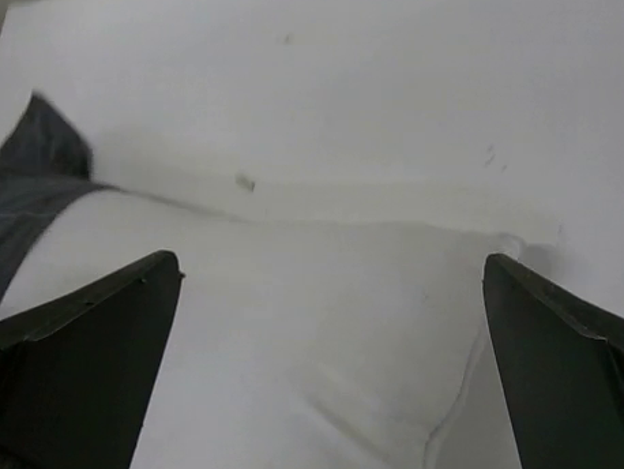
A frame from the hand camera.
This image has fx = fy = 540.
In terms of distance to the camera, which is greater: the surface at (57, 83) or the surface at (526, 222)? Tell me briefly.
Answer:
the surface at (57, 83)
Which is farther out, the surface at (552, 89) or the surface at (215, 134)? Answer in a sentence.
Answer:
The surface at (215, 134) sits farther back.
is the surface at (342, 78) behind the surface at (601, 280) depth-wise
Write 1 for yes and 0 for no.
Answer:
1
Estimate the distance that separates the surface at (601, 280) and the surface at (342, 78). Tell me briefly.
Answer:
About 0.300m.
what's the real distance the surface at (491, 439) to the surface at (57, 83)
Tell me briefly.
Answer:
About 0.708m, straight-line.
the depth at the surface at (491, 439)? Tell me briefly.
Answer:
About 0.393m from the camera.
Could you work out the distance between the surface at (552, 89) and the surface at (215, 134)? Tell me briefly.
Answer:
Somewhere around 0.350m.
